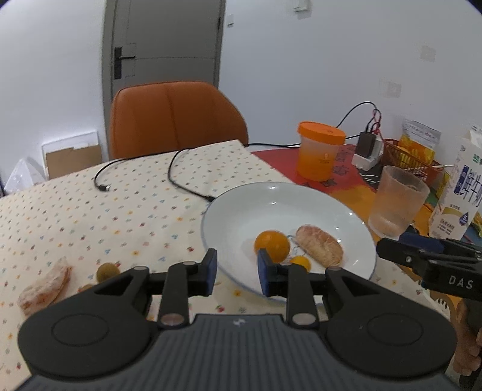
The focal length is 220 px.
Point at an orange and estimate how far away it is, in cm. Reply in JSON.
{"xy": [275, 242], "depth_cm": 22.4}
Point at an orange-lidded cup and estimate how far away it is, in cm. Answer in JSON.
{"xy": [322, 140], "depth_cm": 39.3}
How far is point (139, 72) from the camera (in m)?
1.26
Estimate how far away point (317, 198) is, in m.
0.32
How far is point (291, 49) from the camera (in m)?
0.92
